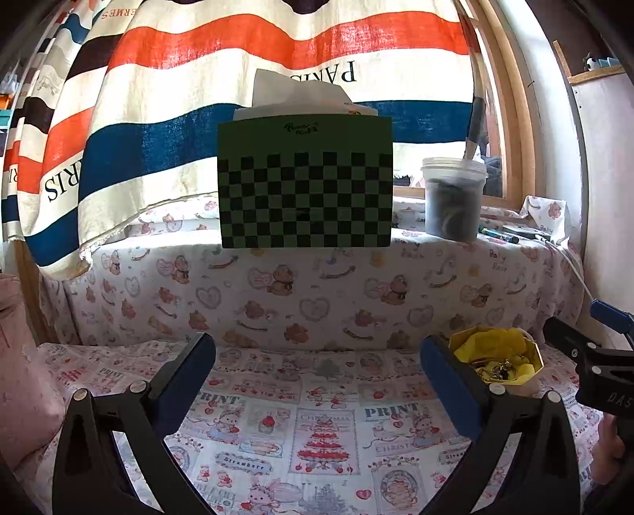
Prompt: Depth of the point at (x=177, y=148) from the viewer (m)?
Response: 0.227m

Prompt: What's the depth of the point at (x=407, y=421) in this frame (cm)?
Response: 17.9cm

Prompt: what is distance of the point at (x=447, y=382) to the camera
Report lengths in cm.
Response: 7.4cm

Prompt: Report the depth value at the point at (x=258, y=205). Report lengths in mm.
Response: 228mm

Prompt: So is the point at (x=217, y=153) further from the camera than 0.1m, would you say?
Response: yes

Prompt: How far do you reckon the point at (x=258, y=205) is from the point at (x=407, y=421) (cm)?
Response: 25.1cm

